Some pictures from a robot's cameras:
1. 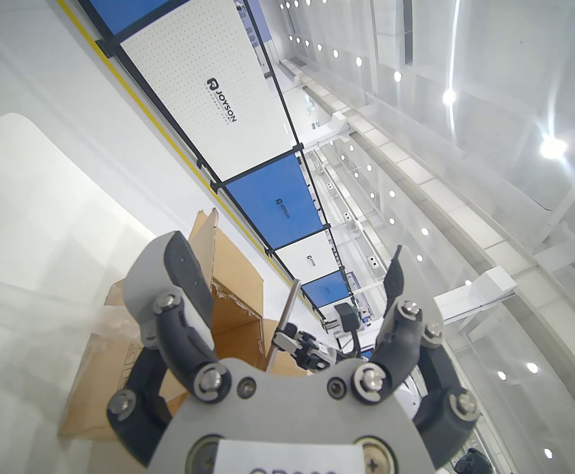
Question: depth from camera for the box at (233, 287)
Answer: 0.49 m

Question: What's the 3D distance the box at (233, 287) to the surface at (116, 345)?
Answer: 0.23 m

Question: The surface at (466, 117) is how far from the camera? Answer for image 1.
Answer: 4.53 m

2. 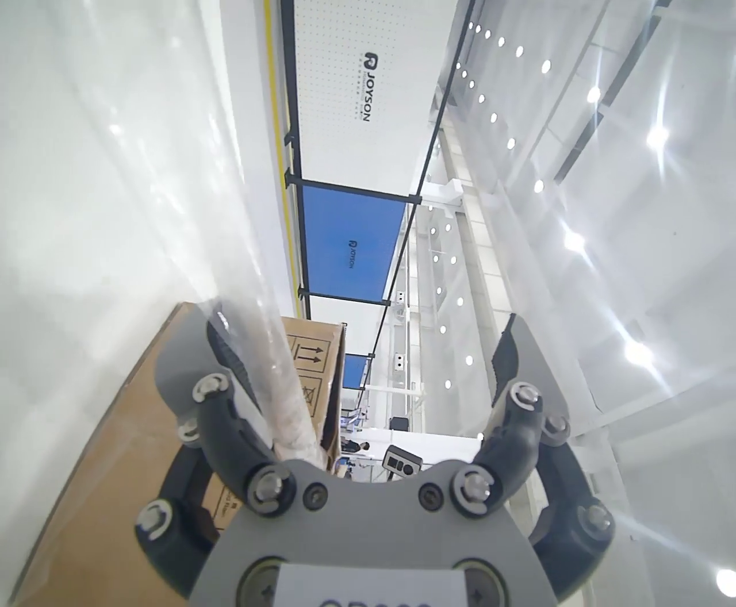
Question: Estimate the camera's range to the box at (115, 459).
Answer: 0.18 m

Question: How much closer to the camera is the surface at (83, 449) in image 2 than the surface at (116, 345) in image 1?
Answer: 0.13 m

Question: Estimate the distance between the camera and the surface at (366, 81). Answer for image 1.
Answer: 6.80 m

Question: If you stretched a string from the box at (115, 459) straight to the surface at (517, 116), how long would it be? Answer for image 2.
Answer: 8.47 m

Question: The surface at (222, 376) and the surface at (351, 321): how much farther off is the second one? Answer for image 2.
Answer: 3.70 m

